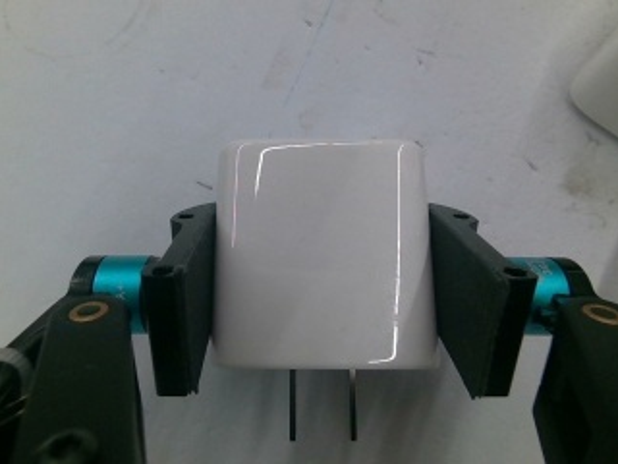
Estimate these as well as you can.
How far is the spot at (24, 217) to the white charger at (321, 254)?
approx 10.0 cm
Please give distance of the prongs at (292, 406) from the spot at (599, 292).
I'd say 8.9 cm.
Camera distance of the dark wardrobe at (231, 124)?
I'd need a view that shows the dark wardrobe, and this one doesn't.
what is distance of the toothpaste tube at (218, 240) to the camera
I'd need a view that shows the toothpaste tube, and this one doesn't.
How long would a straight line from the spot at (476, 377) to the spot at (267, 68) be?
~10.8 cm
